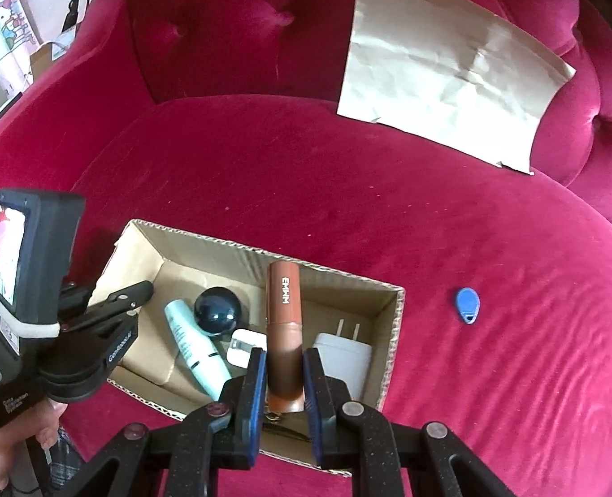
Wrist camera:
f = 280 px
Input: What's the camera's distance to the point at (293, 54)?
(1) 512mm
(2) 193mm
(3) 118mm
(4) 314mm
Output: (4) 314mm
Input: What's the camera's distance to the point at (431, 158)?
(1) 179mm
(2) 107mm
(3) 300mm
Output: (3) 300mm
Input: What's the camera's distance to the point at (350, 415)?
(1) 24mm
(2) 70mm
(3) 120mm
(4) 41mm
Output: (2) 70mm
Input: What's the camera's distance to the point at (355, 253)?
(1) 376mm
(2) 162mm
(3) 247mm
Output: (3) 247mm
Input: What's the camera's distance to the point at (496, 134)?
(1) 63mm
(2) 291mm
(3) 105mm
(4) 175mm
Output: (2) 291mm
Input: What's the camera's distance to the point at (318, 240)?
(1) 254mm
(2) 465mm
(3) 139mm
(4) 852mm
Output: (1) 254mm
